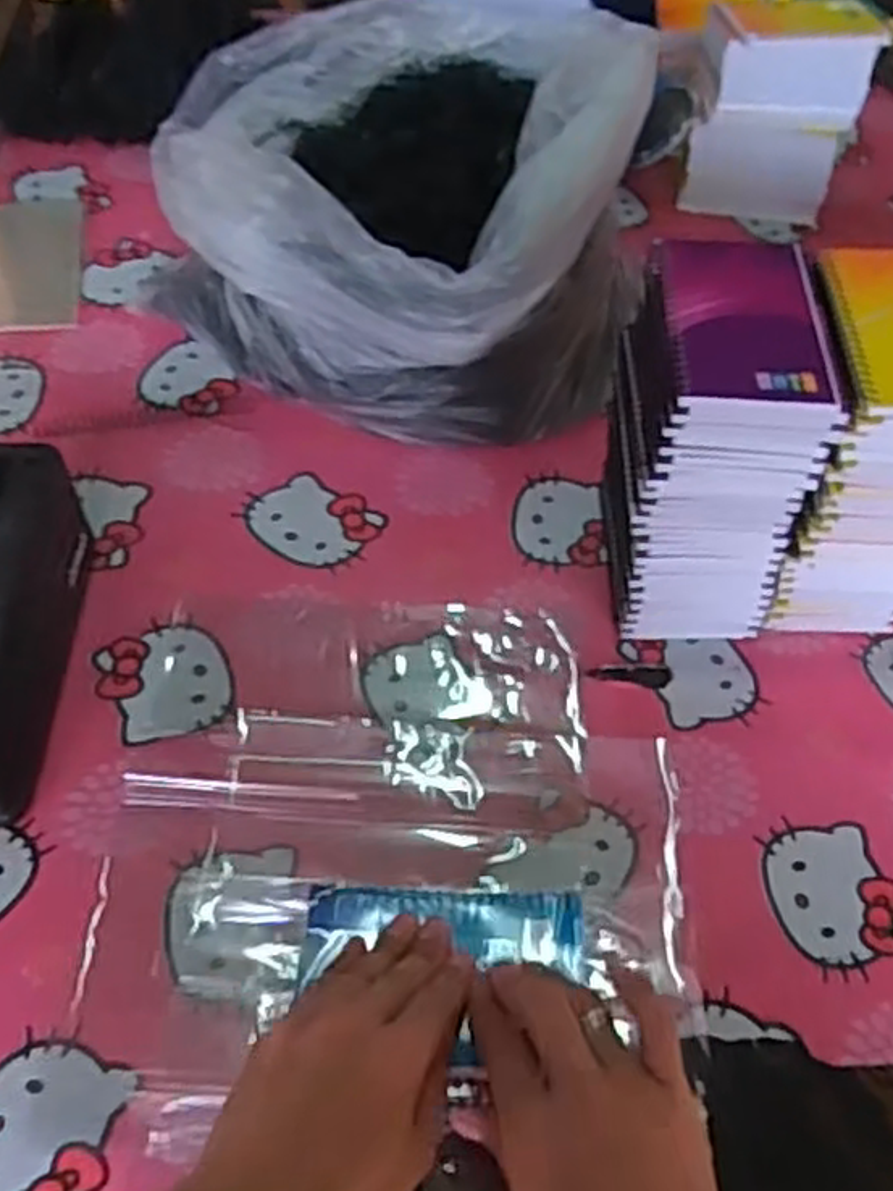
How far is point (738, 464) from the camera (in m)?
0.585
